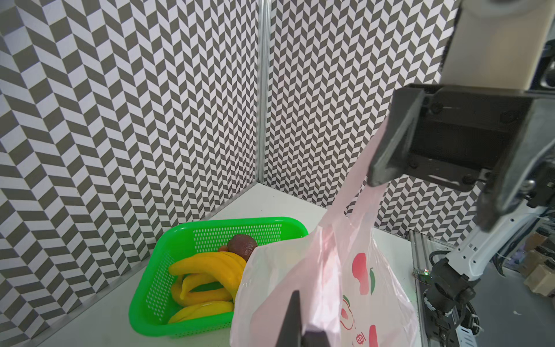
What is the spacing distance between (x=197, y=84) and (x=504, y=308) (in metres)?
1.055

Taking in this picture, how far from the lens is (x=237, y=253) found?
0.503 meters

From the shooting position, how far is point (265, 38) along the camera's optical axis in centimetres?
70.6

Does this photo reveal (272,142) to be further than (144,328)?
Yes

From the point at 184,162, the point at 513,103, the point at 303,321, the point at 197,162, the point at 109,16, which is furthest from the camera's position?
the point at 197,162

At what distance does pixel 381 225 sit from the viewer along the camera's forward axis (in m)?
0.847

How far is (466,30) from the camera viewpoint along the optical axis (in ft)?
0.410

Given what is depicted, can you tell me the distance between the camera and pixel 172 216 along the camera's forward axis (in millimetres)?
585

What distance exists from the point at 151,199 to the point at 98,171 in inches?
5.23

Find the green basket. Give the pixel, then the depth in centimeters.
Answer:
[144, 300], 36.0 centimeters

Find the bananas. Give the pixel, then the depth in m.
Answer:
(210, 264), 0.413 m

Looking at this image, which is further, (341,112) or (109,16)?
(341,112)

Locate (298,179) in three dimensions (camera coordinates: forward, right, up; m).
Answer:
(0.915, 0.005, 0.042)

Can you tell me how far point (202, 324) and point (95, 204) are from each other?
0.324 metres

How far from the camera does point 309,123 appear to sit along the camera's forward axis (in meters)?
0.785

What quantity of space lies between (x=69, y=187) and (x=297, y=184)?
0.709 metres

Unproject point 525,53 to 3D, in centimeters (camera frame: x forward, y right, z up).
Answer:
(11.4, 13.4, 7.6)

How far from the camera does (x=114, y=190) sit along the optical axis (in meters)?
0.428

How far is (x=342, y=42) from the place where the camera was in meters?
0.634
